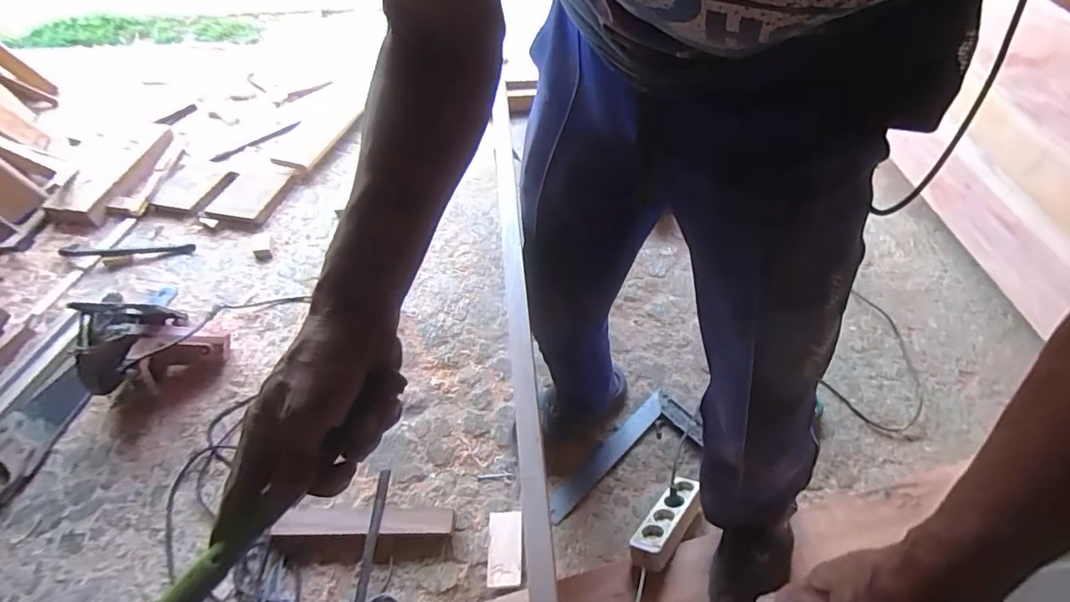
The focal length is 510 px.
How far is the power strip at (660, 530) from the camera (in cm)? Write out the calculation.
Opposite edges: (693, 480), (639, 567)
Real span: about 18.3 cm
Span in pixels = sqrt((693 - 639)^2 + (567 - 480)^2) = 102 px
Distance from the camera = focal length * real span / span in pixels = 510 * 18.3 / 102 = 91.5 cm
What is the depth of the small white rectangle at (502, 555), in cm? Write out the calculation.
Opposite edges: (506, 511), (504, 589)
Real span: about 14.1 cm
Span in pixels = sqrt((506 - 504)^2 + (589 - 511)^2) = 78 px
Distance from the camera = focal length * real span / span in pixels = 510 * 14.1 / 78 = 92.2 cm
